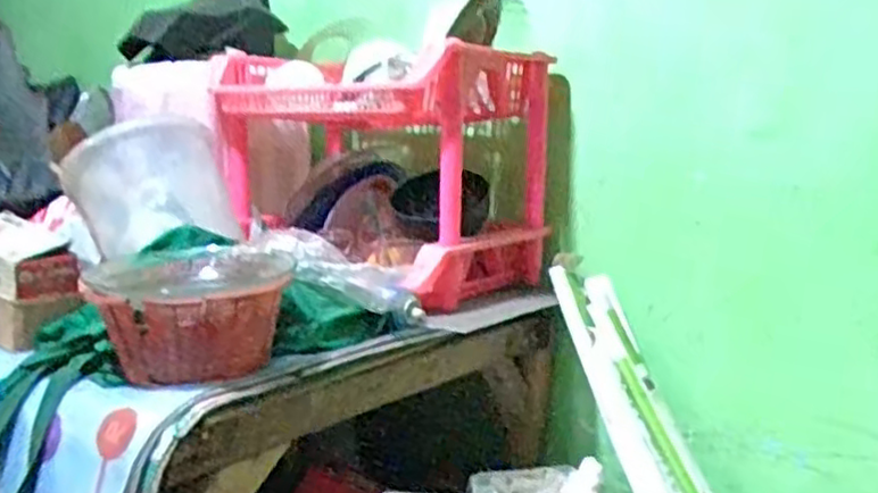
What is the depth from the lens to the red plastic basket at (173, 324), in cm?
83.6
